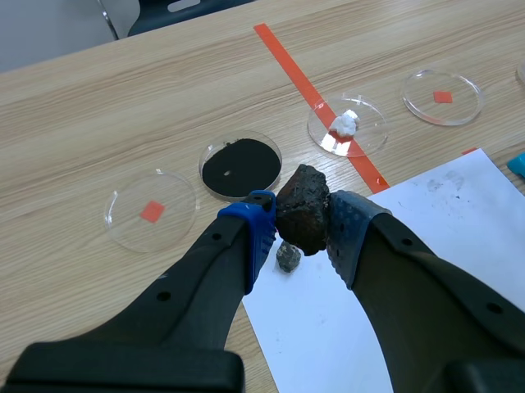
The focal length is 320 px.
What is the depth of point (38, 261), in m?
0.301
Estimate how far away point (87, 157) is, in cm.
36.1
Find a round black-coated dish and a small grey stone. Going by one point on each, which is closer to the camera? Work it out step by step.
Round black-coated dish: at (240, 168), depth ≈ 34.4 cm
Small grey stone: at (287, 257), depth ≈ 28.0 cm
Depths: 28.0 < 34.4
Answer: small grey stone
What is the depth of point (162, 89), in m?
0.413
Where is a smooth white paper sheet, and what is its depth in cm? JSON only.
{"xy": [459, 225], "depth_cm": 30.6}
